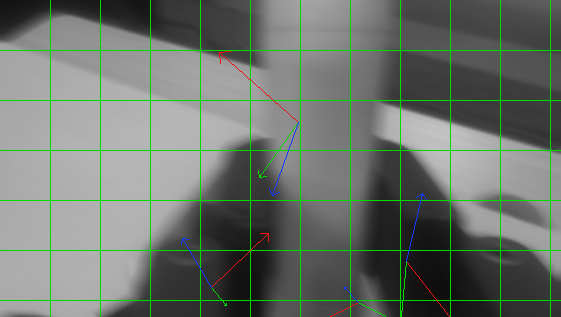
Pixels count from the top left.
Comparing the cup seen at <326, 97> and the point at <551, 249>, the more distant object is the point at <551, 249>.
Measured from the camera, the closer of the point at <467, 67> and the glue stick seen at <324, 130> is the glue stick seen at <324, 130>.
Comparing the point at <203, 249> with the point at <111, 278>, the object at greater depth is the point at <111, 278>.
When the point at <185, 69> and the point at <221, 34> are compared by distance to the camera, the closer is the point at <185, 69>.
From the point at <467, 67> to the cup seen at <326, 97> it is one hundred sixty-three centimetres.
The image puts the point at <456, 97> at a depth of one hundred forty-seven centimetres.
